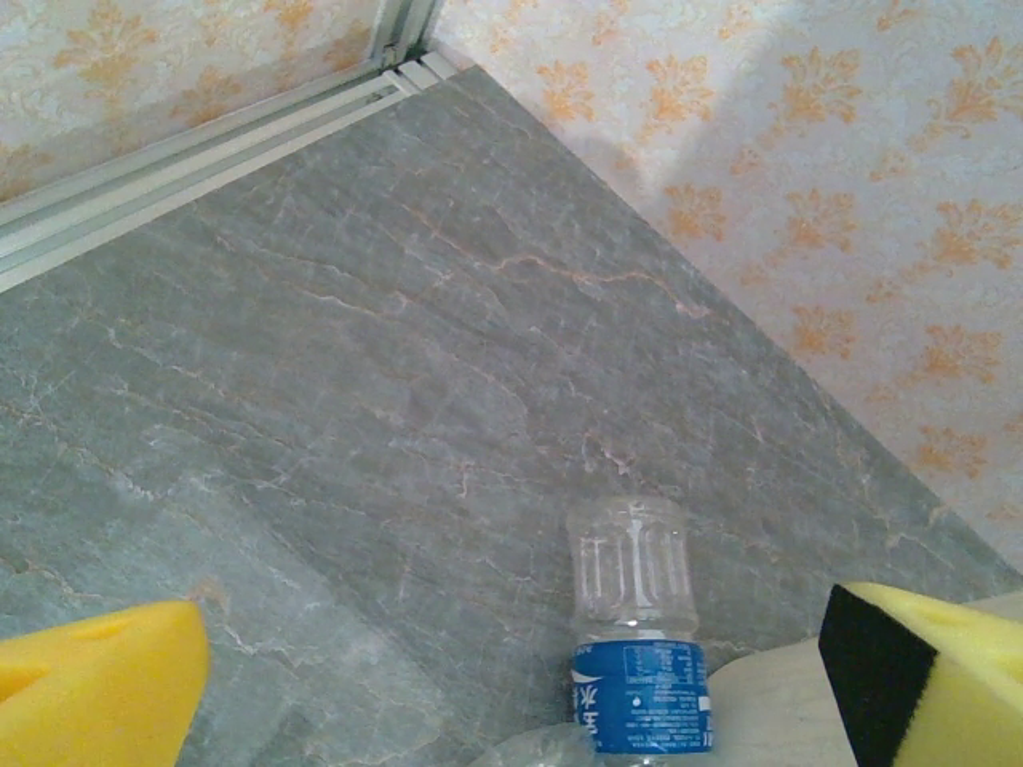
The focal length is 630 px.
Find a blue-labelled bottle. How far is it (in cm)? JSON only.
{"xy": [636, 663], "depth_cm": 28.4}
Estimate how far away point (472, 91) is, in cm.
51.4
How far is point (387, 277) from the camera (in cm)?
39.3
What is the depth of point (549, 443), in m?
0.389
